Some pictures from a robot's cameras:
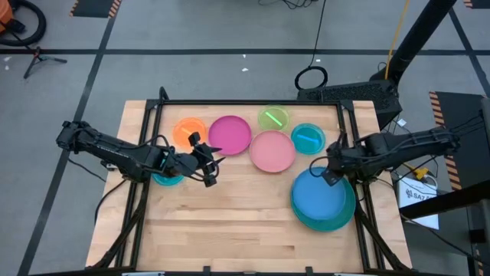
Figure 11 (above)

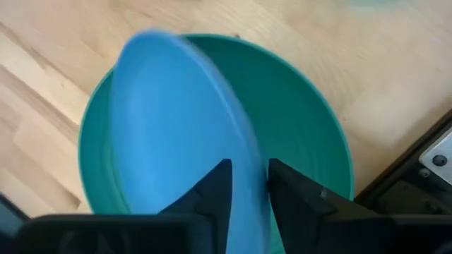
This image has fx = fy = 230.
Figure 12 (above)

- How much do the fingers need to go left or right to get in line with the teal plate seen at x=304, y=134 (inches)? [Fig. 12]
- right 2.3 inches
